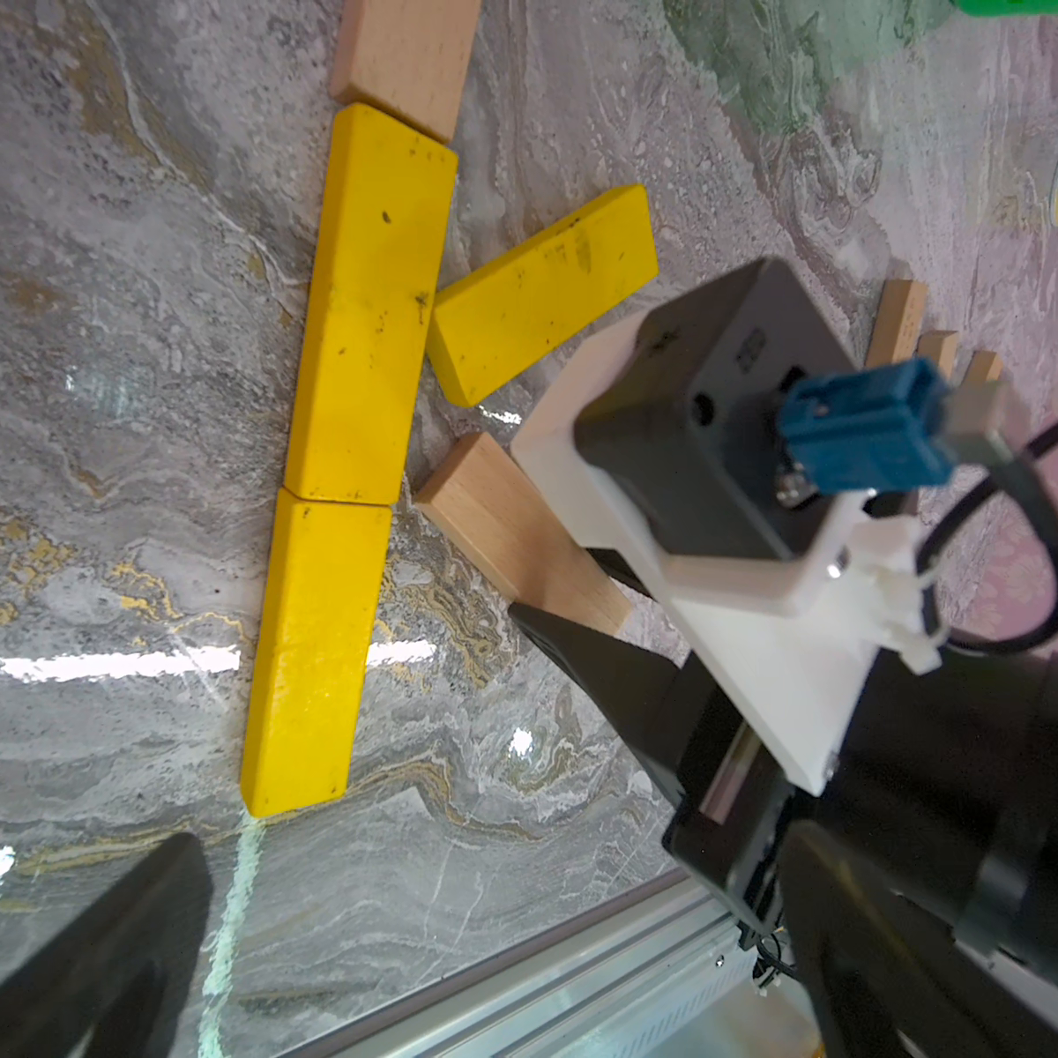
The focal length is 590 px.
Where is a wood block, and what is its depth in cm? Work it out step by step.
Pixel: (404, 54)
Edges: (337, 46), (467, 72)
Size in the image = sqrt((467 - 337)^2 + (72 - 46)^2) = 133 px
True size ≈ 3.2 cm
Distance = focal length * true size / size in the image = 590 * 3.2 / 133 = 14.2 cm
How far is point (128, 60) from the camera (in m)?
0.12
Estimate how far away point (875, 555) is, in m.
0.09
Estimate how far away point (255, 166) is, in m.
0.14
